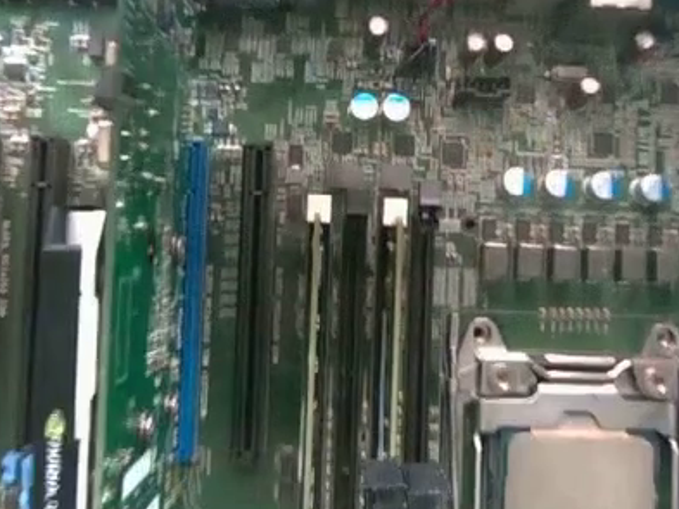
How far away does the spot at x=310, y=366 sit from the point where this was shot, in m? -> 0.194 m
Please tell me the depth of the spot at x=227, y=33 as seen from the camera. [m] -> 0.207 m
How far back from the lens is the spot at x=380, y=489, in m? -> 0.138 m
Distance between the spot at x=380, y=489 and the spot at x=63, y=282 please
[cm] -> 7.5 cm
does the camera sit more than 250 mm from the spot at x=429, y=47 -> no
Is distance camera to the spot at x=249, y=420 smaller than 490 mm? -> yes
